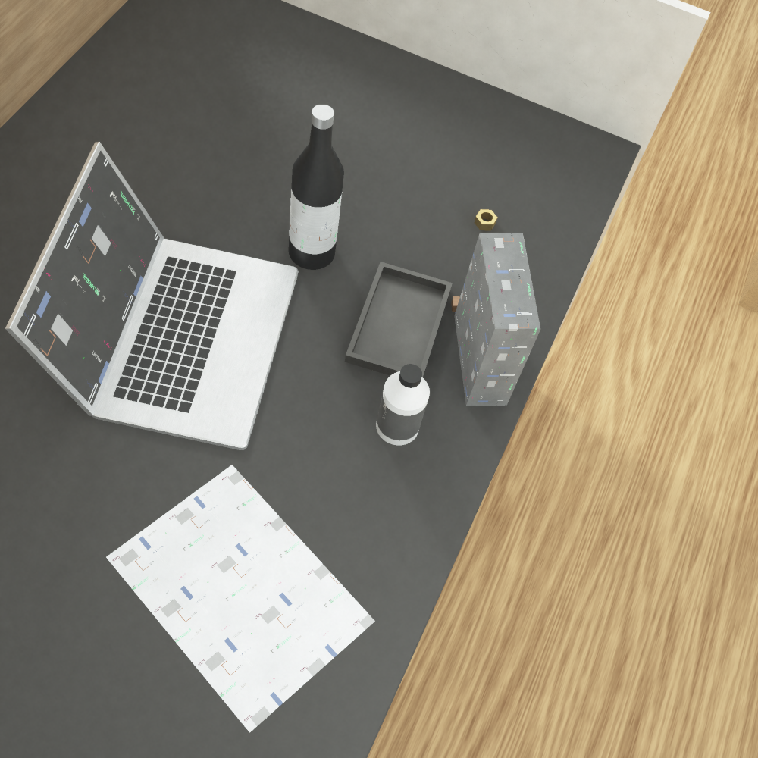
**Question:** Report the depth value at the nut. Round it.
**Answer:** 1.7m

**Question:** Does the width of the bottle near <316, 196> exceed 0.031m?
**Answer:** yep

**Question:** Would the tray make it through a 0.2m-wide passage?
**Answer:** yep

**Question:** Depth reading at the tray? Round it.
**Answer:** 1.5m

